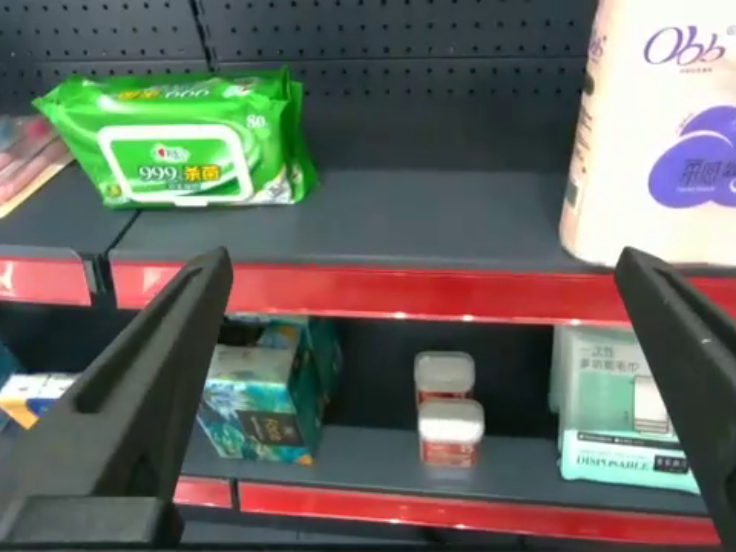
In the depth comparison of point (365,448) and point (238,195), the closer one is point (238,195).
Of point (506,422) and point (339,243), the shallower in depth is point (339,243).
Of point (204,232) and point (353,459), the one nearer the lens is point (204,232).
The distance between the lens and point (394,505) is 64.6 cm.
